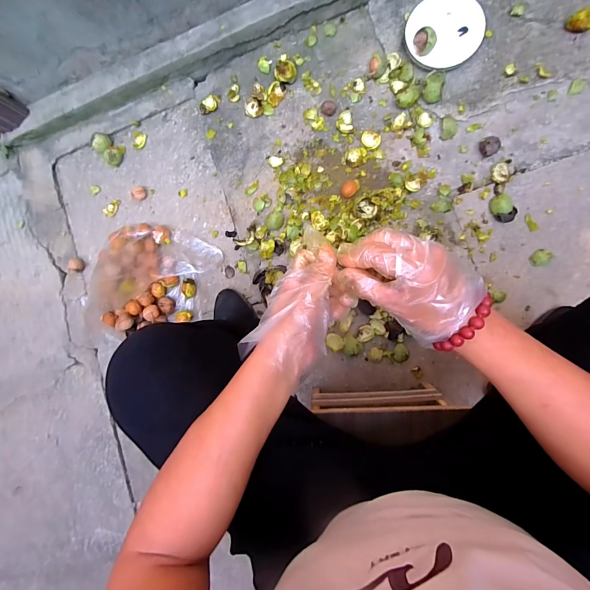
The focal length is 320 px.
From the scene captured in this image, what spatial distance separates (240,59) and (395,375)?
0.879 meters

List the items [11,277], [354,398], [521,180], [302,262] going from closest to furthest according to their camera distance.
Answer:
[302,262]
[354,398]
[521,180]
[11,277]

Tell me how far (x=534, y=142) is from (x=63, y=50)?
1094 millimetres

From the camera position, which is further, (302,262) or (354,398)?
(354,398)

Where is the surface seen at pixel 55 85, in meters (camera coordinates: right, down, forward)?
(-0.606, -0.532, 0.776)

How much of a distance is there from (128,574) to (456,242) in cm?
77.8

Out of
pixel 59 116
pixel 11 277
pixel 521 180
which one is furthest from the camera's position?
pixel 11 277

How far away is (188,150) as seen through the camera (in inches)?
32.15

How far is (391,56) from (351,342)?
2.262ft

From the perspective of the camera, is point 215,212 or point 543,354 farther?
point 215,212

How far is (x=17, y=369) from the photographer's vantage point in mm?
906

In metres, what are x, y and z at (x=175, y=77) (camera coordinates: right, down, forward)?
(-0.310, -0.566, 0.798)

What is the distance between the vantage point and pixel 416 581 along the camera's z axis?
0.210 m

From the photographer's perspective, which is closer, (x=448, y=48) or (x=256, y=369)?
(x=256, y=369)

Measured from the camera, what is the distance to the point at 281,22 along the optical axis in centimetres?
73.3

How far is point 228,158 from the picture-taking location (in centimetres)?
80.6

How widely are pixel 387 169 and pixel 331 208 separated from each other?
0.164 m

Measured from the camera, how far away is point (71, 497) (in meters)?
0.873

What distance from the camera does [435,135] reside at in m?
0.748

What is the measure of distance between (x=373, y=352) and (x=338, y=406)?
18.8cm

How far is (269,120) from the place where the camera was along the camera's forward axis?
79.7 cm

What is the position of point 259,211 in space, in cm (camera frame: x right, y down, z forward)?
(-9.0, -21.3, 79.8)

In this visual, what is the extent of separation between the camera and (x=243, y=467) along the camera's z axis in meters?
0.311
